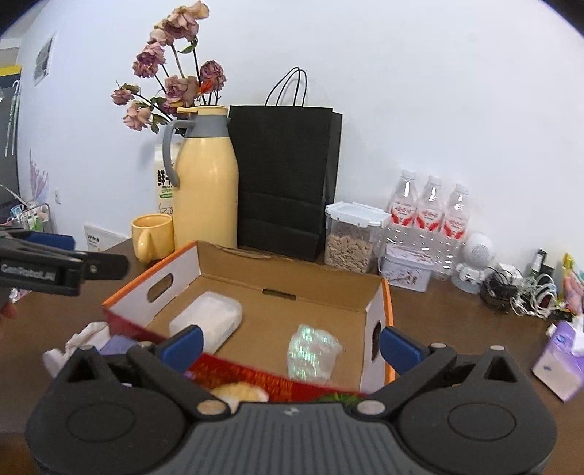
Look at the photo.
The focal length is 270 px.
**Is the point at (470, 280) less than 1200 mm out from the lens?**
Yes

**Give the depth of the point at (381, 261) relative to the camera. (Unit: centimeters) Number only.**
54.4

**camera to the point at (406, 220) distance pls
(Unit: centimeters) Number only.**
54.9

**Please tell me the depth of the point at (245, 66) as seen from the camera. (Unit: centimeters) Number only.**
57.1

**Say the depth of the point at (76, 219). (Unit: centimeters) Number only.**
112.7

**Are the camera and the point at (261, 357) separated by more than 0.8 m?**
No

